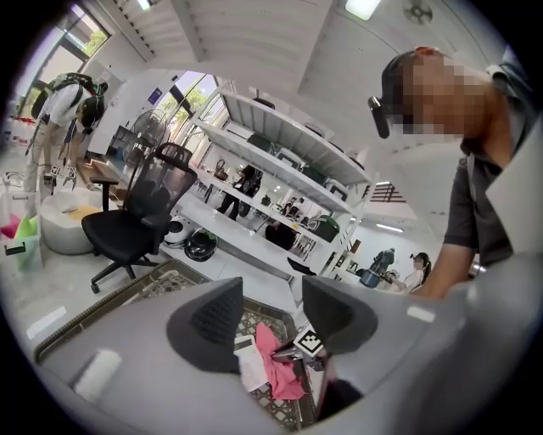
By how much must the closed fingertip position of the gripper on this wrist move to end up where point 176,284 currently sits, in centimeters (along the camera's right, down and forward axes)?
(-38.1, 21.0, 26.9)

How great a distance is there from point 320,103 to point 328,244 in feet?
6.723

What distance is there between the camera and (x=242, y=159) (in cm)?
160.2

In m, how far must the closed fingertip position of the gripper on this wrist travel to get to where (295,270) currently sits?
1.244

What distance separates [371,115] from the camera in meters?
1.275

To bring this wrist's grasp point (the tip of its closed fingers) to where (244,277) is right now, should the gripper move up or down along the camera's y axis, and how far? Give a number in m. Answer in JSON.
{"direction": "down", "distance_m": 0.689}

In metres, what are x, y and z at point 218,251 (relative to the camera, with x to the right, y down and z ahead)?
(-0.753, 0.488, 1.612)

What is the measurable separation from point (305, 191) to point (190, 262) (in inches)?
61.54

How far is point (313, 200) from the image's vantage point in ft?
5.725

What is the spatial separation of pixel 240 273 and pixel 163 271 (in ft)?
3.779

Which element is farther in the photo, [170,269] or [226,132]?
[226,132]

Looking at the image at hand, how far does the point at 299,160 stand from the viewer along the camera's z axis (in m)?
1.327

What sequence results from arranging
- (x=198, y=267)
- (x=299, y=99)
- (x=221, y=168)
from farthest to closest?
(x=221, y=168), (x=299, y=99), (x=198, y=267)

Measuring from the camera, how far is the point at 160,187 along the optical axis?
0.825 m

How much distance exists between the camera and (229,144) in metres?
1.288

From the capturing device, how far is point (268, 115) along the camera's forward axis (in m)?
1.118

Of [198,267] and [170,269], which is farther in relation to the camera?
[198,267]

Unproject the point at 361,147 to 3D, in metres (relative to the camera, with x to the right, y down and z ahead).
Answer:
(1.467, -1.145, 1.758)

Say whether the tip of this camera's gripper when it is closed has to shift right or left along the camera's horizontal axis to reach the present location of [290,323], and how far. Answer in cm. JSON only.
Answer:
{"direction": "right", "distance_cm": 6.7}

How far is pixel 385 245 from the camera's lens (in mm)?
3835

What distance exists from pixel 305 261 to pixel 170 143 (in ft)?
6.946

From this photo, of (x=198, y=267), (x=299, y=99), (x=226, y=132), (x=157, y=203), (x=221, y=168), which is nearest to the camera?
(x=157, y=203)

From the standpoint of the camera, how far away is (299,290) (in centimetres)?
162.3

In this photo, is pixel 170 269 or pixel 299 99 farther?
pixel 299 99

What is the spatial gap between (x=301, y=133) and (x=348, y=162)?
0.559 m

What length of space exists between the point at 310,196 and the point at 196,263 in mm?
1619

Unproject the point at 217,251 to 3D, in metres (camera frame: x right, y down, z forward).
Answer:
(-0.760, 0.485, 1.601)
